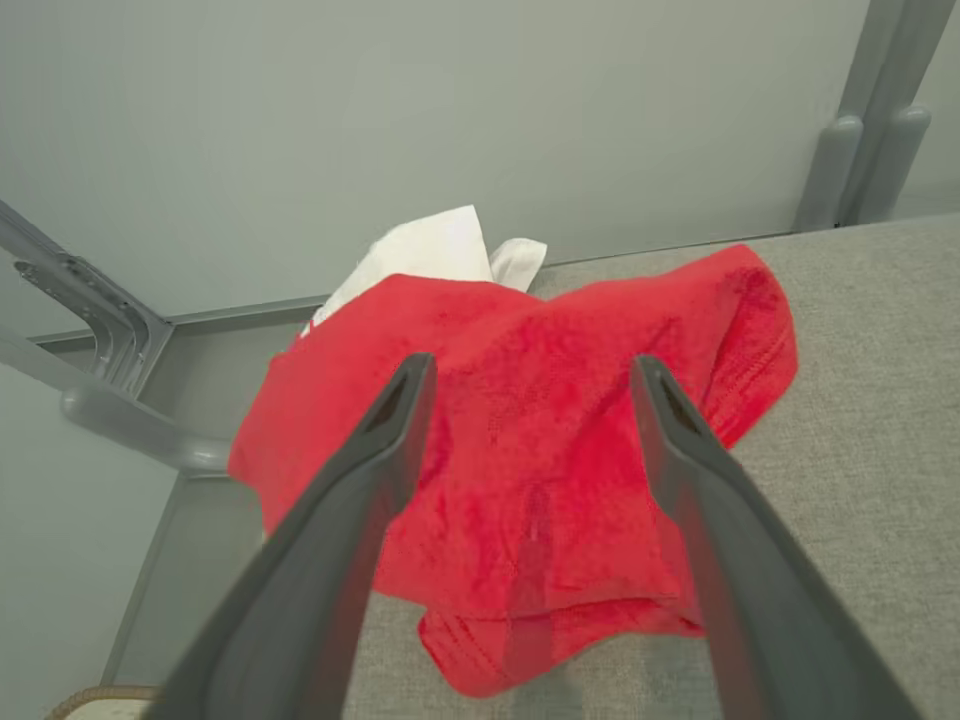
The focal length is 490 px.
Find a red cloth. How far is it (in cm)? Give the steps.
Pixel: (520, 553)
Endpoints: (502, 287), (535, 675)
Span in the image = √((535 − 502)² + (675 − 287)²) = 389 px
Actual span ≈ 13.4 cm
Depth = focal length × actual span ÷ span in the image = 490 × 13.4 ÷ 389 = 16.9 cm
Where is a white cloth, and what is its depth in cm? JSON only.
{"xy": [431, 248], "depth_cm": 24.2}
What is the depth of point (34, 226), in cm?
63.2
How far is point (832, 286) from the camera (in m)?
0.232
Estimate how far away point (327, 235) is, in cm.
63.5
